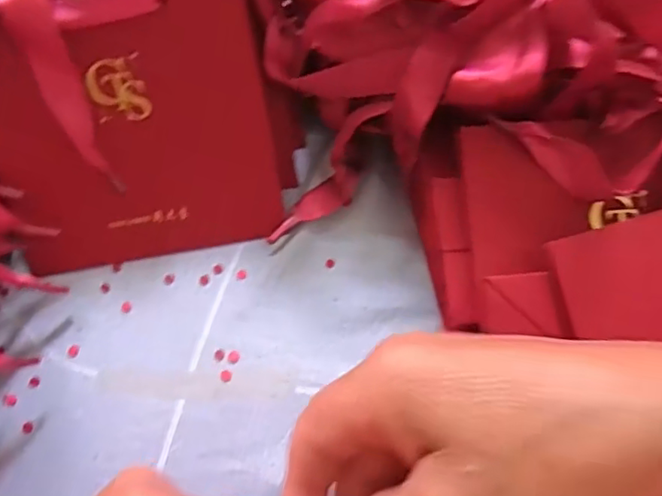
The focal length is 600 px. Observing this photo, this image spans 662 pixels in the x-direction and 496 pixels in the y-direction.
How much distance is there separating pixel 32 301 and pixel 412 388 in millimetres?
234

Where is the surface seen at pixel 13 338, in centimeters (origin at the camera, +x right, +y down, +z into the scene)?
(-16.3, 4.7, 30.7)

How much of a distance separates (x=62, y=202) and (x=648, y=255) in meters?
0.274

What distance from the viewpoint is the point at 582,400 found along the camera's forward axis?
0.153 meters

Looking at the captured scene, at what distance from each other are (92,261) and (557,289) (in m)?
0.233

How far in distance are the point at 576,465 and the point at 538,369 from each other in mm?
26

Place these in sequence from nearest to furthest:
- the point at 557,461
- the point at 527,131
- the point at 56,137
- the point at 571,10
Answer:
the point at 557,461 < the point at 571,10 < the point at 527,131 < the point at 56,137

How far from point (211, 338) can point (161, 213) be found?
72mm

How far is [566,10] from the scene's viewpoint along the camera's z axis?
23.2cm

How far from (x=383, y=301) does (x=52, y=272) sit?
176 mm

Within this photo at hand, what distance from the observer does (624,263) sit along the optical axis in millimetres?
247

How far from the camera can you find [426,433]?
6.63 inches

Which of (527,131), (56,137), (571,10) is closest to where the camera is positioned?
(571,10)

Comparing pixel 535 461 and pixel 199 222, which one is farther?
pixel 199 222

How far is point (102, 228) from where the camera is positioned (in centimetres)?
31.2

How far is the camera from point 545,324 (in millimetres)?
245

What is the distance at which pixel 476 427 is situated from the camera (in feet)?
0.518

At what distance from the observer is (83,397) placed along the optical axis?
291 mm

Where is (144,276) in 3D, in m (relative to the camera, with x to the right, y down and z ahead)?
(-0.099, 0.015, 0.317)

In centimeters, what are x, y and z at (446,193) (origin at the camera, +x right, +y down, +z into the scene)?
(5.4, -2.5, 27.8)

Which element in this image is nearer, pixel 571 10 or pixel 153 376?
pixel 571 10

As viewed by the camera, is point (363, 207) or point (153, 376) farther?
point (363, 207)

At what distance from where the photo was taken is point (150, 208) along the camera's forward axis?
313 millimetres
